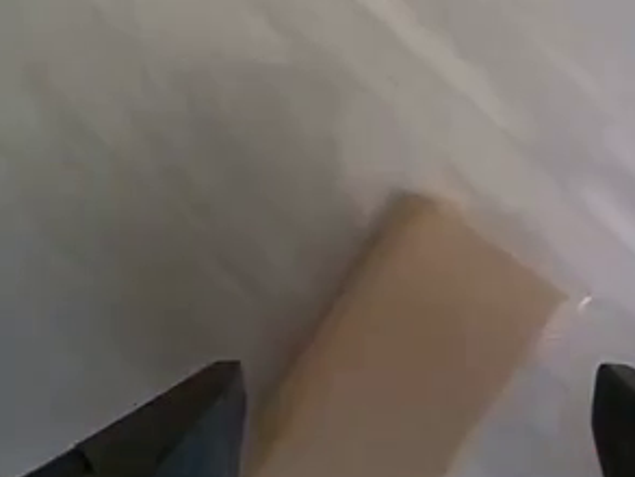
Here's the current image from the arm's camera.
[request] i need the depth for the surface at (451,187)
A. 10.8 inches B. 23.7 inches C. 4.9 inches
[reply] C
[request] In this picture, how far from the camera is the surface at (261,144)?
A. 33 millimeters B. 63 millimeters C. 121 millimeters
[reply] C
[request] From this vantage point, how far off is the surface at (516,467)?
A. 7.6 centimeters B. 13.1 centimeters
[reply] B
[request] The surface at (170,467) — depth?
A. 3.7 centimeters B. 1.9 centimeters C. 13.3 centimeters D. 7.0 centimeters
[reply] D
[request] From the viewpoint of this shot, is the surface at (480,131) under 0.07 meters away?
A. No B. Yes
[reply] A
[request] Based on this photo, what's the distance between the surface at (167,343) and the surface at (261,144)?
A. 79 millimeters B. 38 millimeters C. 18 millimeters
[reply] B
